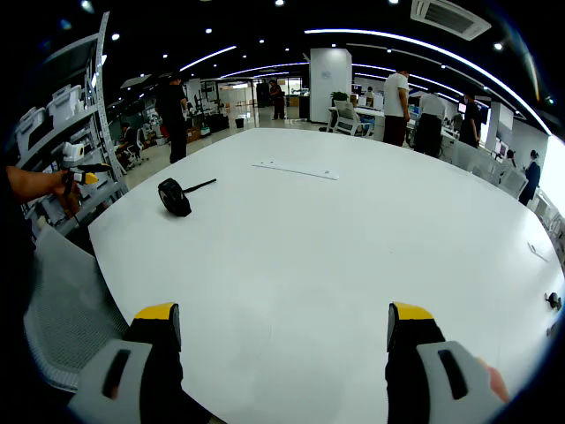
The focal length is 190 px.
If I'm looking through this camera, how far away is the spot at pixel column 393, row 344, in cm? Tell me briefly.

About 6.9 cm.

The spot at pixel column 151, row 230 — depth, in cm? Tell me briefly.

It's 37.7 cm away.

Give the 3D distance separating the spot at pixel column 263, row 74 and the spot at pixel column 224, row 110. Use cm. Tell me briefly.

About 229.5 cm.

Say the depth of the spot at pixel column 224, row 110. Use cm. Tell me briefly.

About 490.9 cm.

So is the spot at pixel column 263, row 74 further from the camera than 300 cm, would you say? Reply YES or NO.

YES.

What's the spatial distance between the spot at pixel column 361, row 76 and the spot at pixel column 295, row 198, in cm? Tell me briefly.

They're about 725.0 cm apart.

